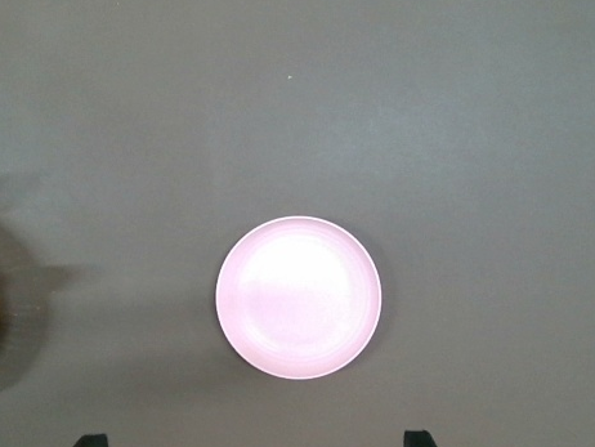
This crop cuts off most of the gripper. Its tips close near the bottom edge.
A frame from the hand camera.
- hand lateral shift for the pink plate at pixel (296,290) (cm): 2.3 to the right
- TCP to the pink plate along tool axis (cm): 44.6
